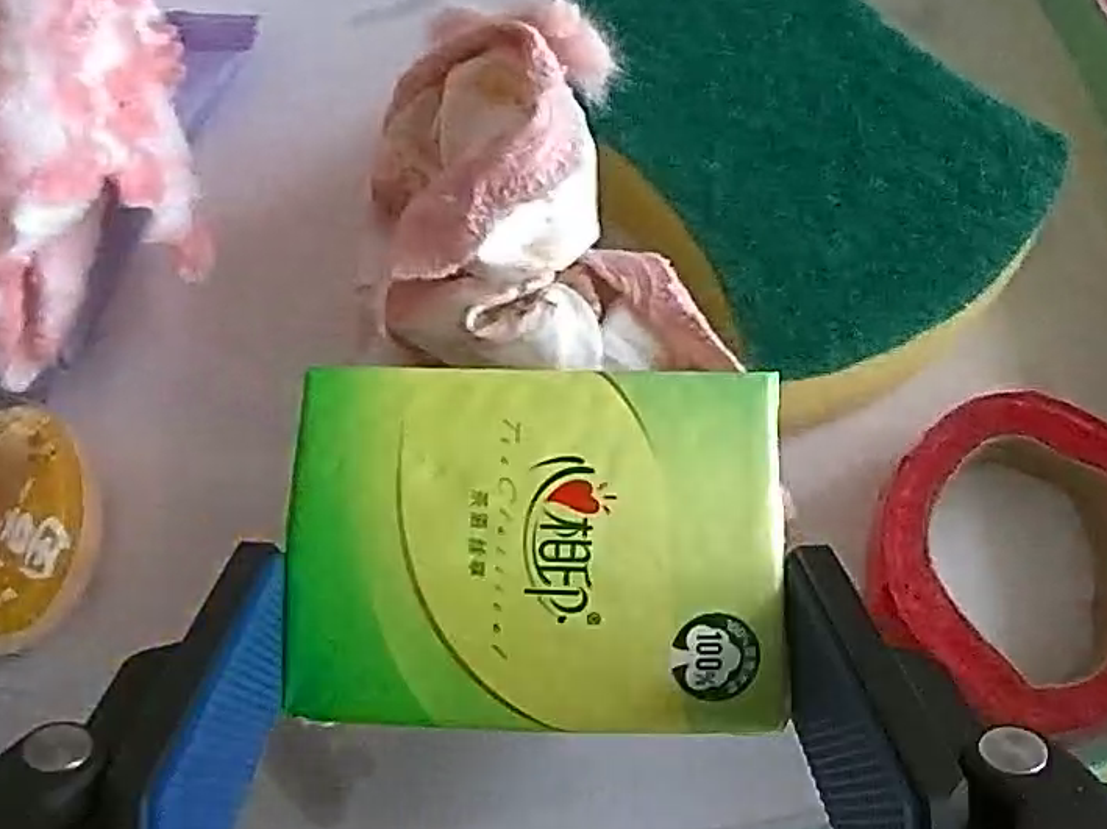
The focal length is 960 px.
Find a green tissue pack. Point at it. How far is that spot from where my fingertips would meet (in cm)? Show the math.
Where the fingertips would meet: pixel (530, 573), depth ≈ 12.9 cm
Green tissue pack: pixel (509, 548), depth ≈ 11.2 cm
Ahead = object depth - fingertip depth = 11.2 - 12.9 = -1.7 cm
Right of the fingertips ≈ -0.3 cm
Down from the fingertips ≈ -0.8 cm
Straight-line distance = √(ahead² + right² + down²) = √((-1.7)² + (-0.3)² + (-0.8)²) = 1.9 cm
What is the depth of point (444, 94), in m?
0.161
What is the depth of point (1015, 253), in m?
0.142
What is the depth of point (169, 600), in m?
0.165
